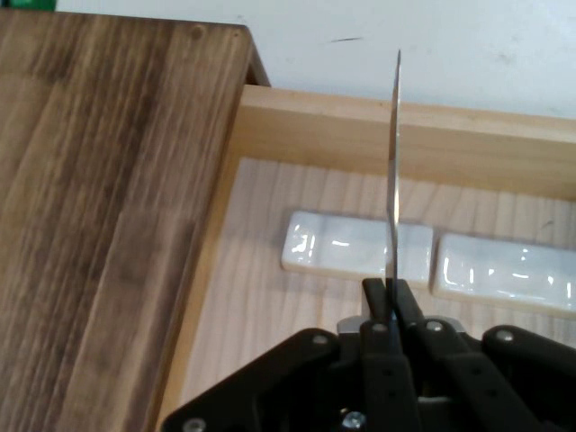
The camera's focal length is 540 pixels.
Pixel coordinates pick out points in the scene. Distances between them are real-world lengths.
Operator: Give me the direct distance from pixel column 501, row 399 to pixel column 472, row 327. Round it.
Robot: Close to 32cm.
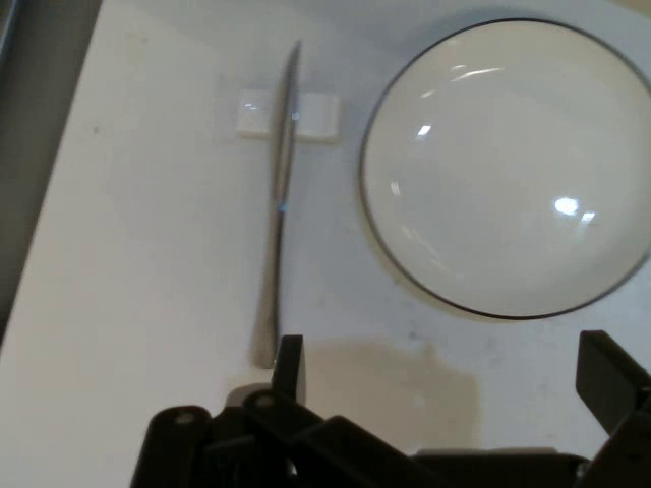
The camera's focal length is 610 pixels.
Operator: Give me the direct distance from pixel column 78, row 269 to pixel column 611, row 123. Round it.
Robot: Close to 38cm.
